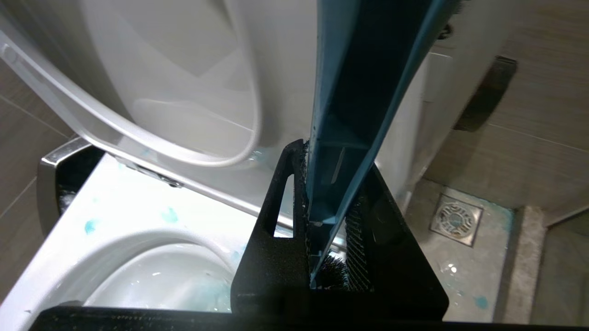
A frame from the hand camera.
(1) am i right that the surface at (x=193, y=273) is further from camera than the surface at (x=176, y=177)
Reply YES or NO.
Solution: YES.
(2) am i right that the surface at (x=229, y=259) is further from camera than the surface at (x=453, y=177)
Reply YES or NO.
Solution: NO.
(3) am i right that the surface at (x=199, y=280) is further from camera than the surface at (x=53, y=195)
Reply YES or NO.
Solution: NO.
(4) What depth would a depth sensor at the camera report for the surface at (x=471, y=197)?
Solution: 72.3 centimetres.
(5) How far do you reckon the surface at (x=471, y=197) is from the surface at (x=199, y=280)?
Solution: 64.0 centimetres.
